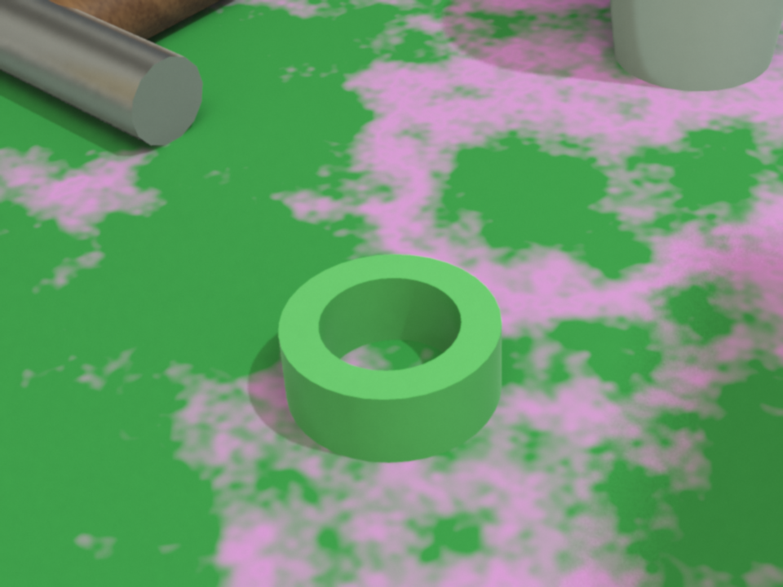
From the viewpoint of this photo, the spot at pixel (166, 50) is 41cm away.
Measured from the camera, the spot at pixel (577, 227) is 38cm away.
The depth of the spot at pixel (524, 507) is 30cm.
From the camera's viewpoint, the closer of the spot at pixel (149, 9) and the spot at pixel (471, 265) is the spot at pixel (471, 265).
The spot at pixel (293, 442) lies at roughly 32cm from the camera.
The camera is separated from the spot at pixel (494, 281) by 36cm.
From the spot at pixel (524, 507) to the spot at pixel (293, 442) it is 5cm.
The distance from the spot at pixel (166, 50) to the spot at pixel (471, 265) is 11cm.
